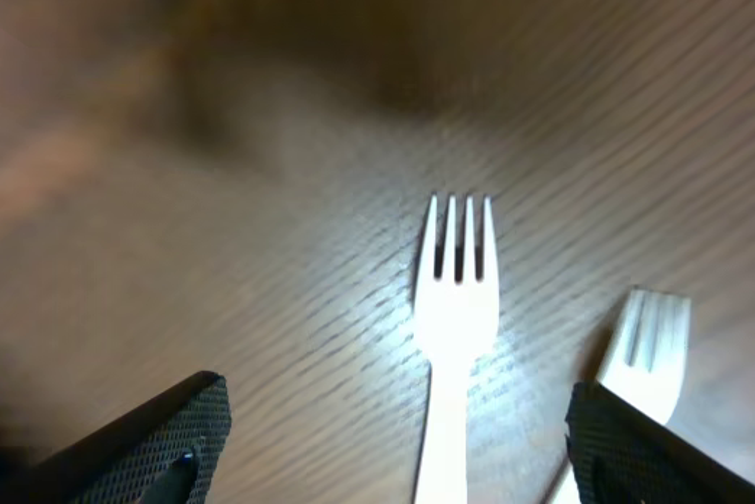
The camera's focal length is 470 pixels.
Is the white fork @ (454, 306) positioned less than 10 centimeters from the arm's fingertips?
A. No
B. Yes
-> B. Yes
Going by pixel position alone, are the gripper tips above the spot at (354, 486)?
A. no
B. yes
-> B. yes
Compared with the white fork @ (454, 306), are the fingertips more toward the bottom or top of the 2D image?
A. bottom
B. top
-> A. bottom
